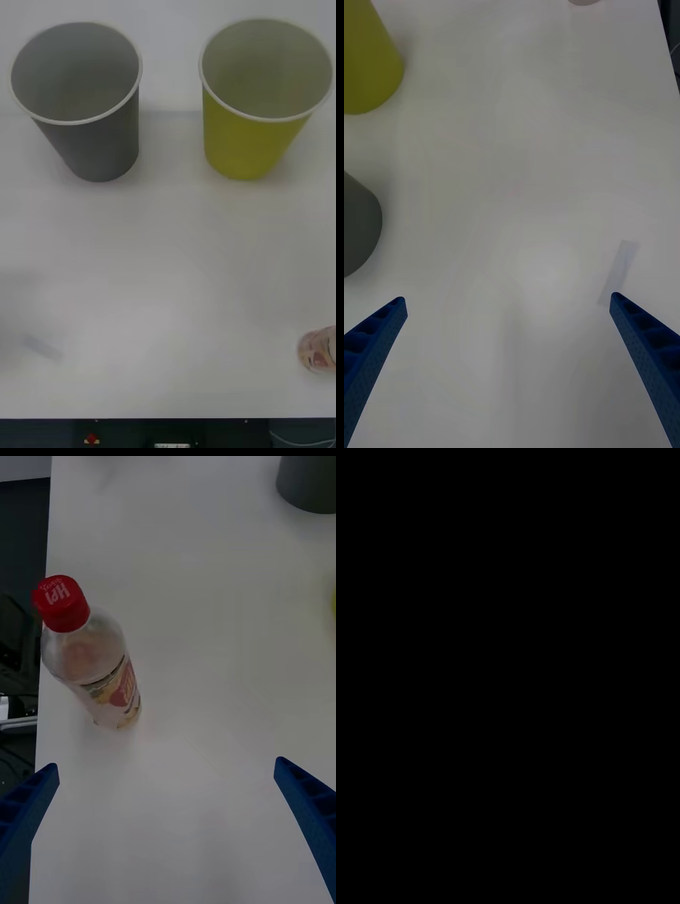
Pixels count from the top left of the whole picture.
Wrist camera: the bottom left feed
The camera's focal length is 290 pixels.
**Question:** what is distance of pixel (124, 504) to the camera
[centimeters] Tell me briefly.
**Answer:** Relative to the camera, pixel (124, 504) sits at a depth of 52.4 centimeters.

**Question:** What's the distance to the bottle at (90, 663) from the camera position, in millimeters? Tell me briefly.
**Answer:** The camera sees the bottle at (90, 663) at a depth of 212 millimeters.

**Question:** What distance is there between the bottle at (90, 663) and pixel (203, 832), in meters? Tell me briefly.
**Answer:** distance from the bottle at (90, 663) to pixel (203, 832) is roughly 0.216 meters

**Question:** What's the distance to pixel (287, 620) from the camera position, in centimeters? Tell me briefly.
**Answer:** The camera is separated from pixel (287, 620) by 42.2 centimeters.

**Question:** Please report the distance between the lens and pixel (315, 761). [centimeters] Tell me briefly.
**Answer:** In camera coordinates, pixel (315, 761) has a depth of 33.7 centimeters.

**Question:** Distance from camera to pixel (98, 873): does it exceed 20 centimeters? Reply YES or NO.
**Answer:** YES.

